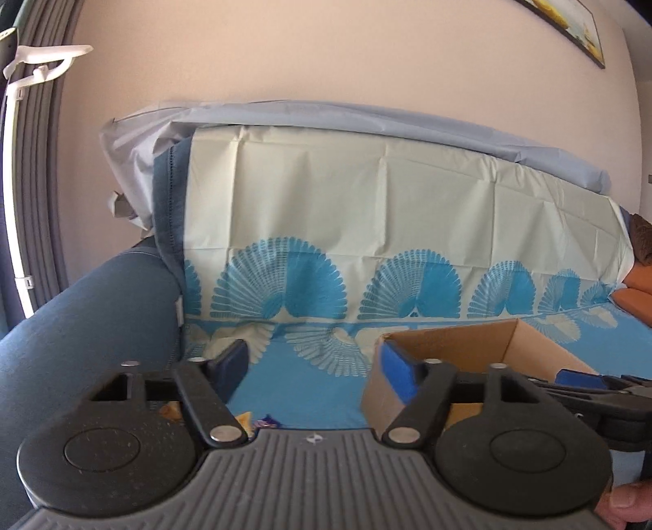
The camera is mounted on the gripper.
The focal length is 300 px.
How do the can at (213, 250) and the surface at (115, 402) compare, which is closer to the camera? -> There isn't a can in this view.
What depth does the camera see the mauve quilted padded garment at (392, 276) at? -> I don't see a mauve quilted padded garment.
Can you see the dark navy sofa? Return a boolean. -> True
